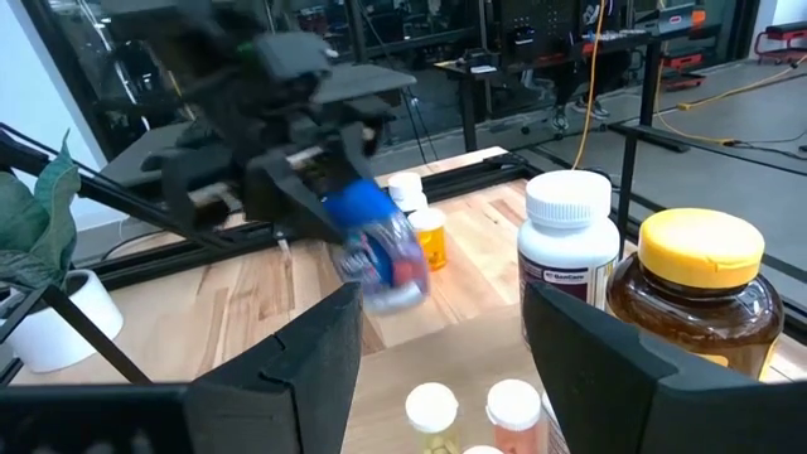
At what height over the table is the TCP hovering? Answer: 8.8 in.
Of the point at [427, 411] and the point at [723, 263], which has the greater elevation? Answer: The point at [723, 263].
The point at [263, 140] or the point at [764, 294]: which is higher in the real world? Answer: The point at [263, 140].
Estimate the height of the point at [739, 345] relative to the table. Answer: 6.0 in.
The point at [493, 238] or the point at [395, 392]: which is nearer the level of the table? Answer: The point at [493, 238].
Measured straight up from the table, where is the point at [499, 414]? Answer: 4.5 in.
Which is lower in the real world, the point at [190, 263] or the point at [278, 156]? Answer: The point at [190, 263].
